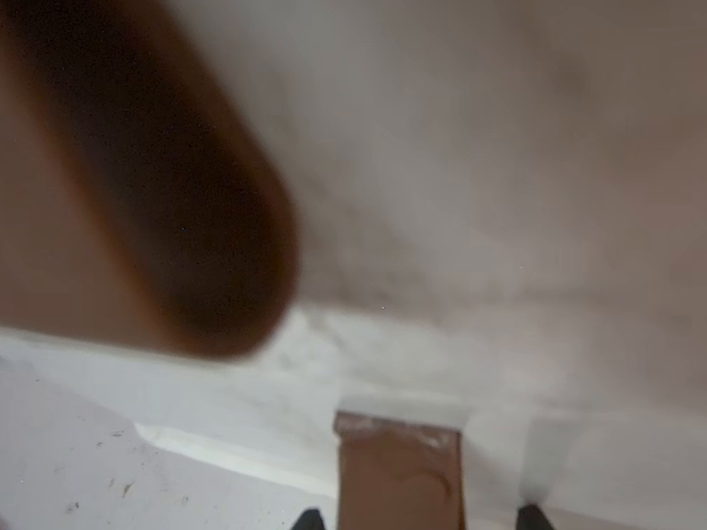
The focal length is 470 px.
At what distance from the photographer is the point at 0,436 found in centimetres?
33.2

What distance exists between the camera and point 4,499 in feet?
0.977

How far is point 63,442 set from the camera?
0.304 m

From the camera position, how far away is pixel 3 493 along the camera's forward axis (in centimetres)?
30.1

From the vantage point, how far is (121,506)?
25.9 cm

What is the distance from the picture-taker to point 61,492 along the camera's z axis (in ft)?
0.927

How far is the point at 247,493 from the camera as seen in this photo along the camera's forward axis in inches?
9.12

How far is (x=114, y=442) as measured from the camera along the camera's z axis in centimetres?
28.6

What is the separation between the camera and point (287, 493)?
222 millimetres
